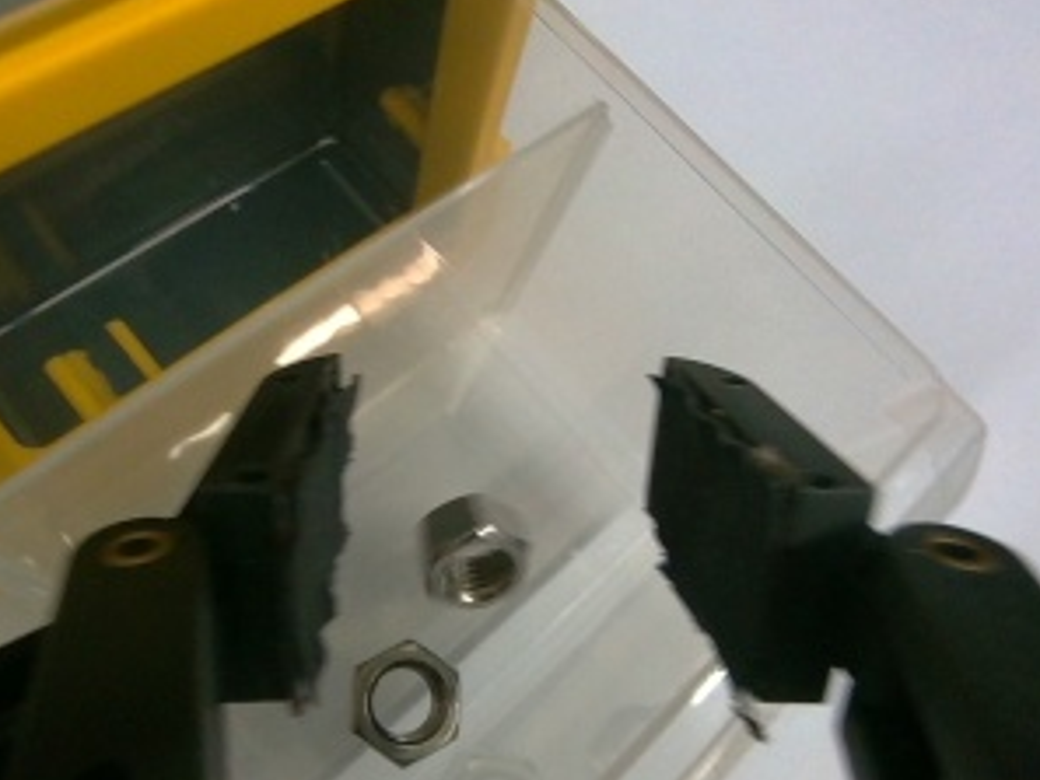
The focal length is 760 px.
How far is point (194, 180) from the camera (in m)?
0.18
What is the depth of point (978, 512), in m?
0.21
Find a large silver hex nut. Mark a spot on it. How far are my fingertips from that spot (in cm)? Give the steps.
Where the fingertips would meet: pixel (495, 442), depth ≈ 11.4 cm
Large silver hex nut: pixel (411, 746), depth ≈ 13.7 cm
Ahead = object depth − fingertip depth = 13.7 − 11.4 = 2.3 cm
Right of the fingertips ≈ -1.3 cm
Down from the fingertips ≈ 5.7 cm
Total distance = √(ahead² + right² + down²) = √(2.3² + (-1.3)² + 5.7²) = 6.3 cm
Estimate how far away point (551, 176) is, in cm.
13.4
